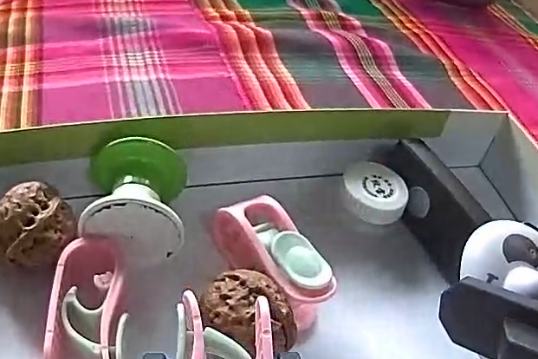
Query: If I'm looking into the lens and want the matching pink clip moved next to the white round cap @ [376, 192], do I move it to my right or left?
Result: left
Query: Suppose the matching pink clip gets bumped rightward in the photo. Does that move it toward the centre?
Result: yes
Query: Tap the white round cap @ [376, 192] on its left side, camera view. Does the white round cap @ [376, 192] end up farther or closer, relative to the white-and-green spool?
Result: farther
Query: Suppose the white-and-green spool gets towed away from the mint button @ [276, 252]. Which side of the white-and-green spool is at the front, right or left?
Result: left
Query: Trimming the image upward from its lower edge, which of the matching pink clip or the mint button @ [276, 252] is the last to be trimmed off?
Result: the mint button
